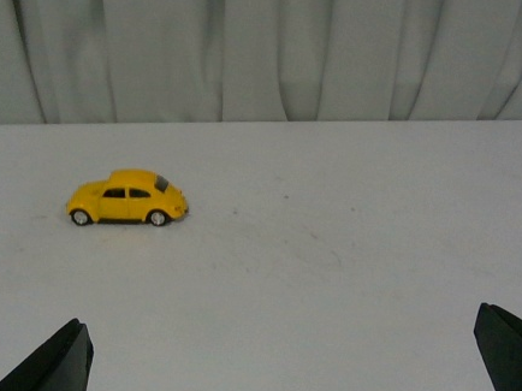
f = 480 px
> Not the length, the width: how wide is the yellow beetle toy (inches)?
about 2.0 inches
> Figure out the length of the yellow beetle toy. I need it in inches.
about 4.3 inches
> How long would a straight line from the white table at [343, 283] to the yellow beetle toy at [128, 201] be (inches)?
about 8.5 inches
